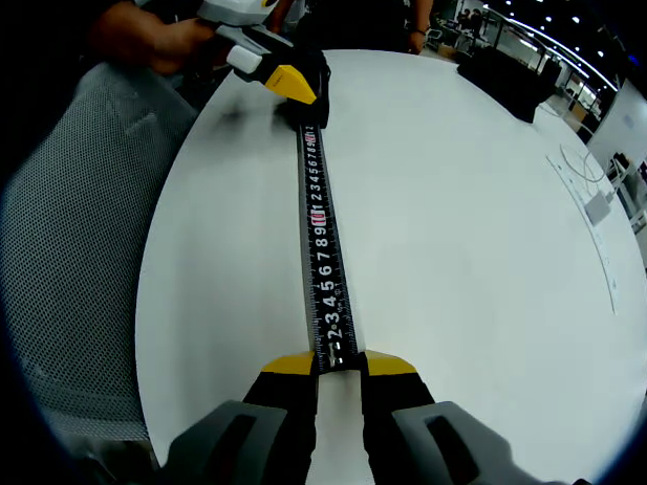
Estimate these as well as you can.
[INFO] point column 346, row 294 z-depth (cm): 13
[INFO] point column 444, row 163 depth estimate (cm): 19
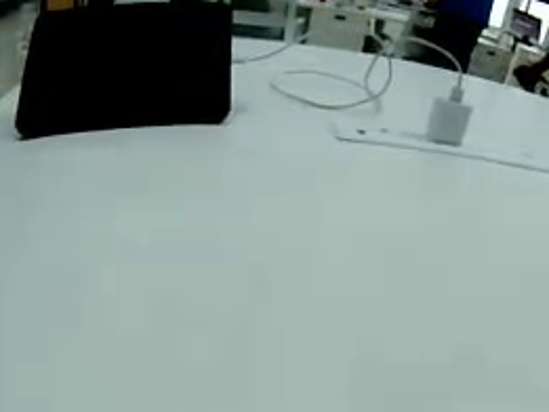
[INFO] point column 240, row 173 z-depth (cm): 36
[INFO] point column 160, row 246 depth estimate (cm): 27
